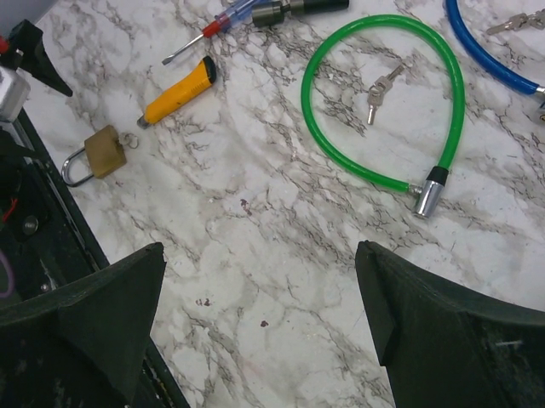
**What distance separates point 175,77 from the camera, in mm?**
492 millimetres

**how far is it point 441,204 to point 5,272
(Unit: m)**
0.637 metres

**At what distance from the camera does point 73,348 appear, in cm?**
8.4 centimetres

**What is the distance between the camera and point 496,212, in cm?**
35.4 centimetres

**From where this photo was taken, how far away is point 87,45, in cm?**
55.1 centimetres

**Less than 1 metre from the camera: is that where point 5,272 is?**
yes

